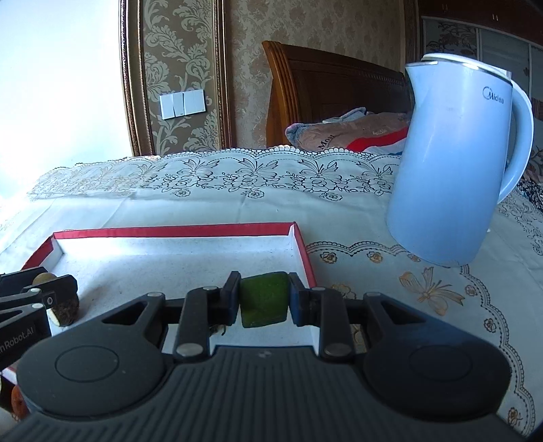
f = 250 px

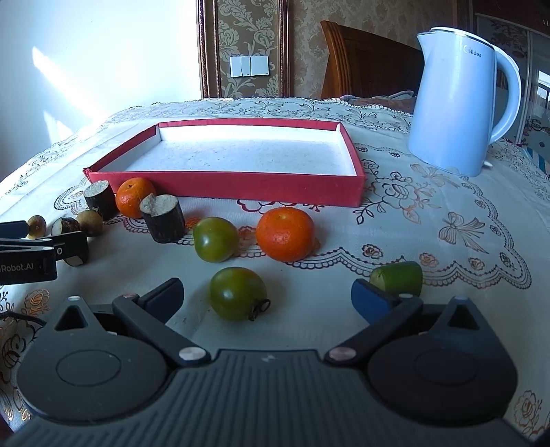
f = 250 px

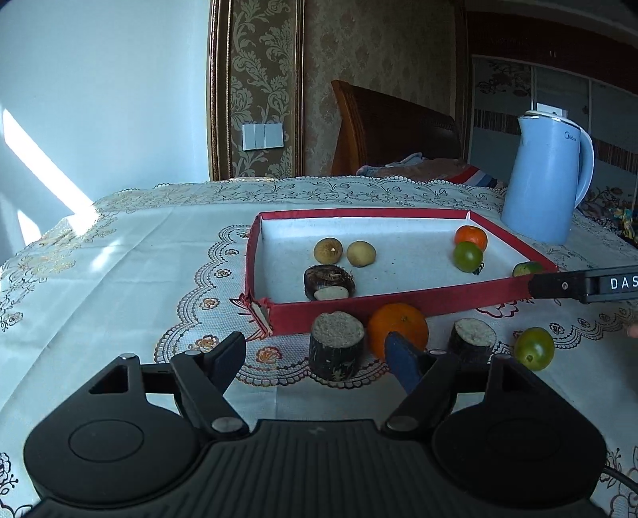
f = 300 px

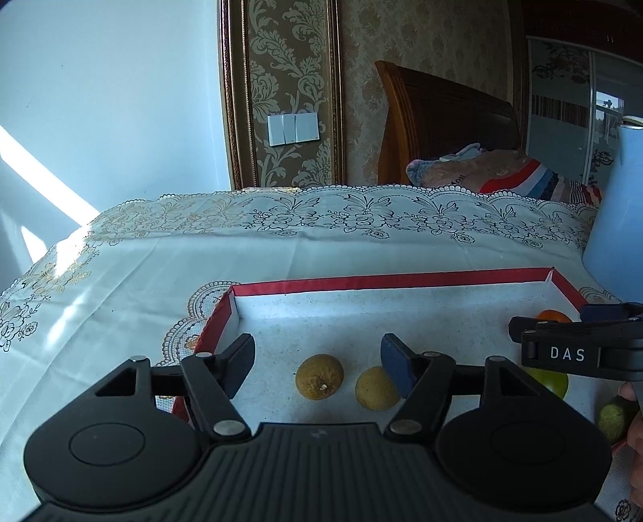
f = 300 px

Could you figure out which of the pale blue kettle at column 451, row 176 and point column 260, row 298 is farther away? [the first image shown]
The pale blue kettle at column 451, row 176
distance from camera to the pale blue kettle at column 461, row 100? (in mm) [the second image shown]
About 268 millimeters
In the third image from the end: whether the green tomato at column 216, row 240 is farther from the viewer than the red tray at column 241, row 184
Nope
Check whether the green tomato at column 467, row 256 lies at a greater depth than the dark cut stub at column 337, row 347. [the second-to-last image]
Yep
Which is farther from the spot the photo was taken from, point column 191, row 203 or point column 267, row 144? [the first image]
Point column 267, row 144
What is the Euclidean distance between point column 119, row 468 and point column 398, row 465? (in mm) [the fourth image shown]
About 55 millimeters
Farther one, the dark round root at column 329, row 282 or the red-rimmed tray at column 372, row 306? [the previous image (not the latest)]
The dark round root
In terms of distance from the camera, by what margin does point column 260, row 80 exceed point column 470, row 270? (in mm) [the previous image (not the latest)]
About 567 millimeters
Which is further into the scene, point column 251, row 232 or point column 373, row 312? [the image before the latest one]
Point column 251, row 232
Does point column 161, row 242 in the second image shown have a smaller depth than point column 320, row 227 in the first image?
Yep
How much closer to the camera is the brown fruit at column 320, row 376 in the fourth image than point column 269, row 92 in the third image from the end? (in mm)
874 millimeters
